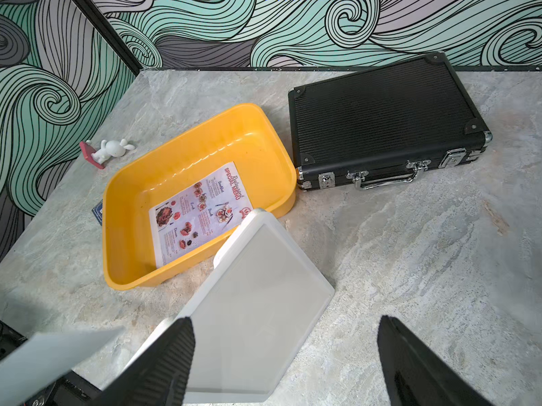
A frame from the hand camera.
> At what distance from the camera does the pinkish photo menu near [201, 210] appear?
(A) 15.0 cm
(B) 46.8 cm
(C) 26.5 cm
(B) 46.8 cm
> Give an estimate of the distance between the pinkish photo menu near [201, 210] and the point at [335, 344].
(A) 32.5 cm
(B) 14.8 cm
(A) 32.5 cm
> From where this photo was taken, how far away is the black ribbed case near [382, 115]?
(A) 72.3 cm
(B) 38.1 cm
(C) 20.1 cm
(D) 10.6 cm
(B) 38.1 cm
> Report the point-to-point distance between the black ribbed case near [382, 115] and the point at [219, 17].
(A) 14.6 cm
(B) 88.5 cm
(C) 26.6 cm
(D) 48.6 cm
(D) 48.6 cm
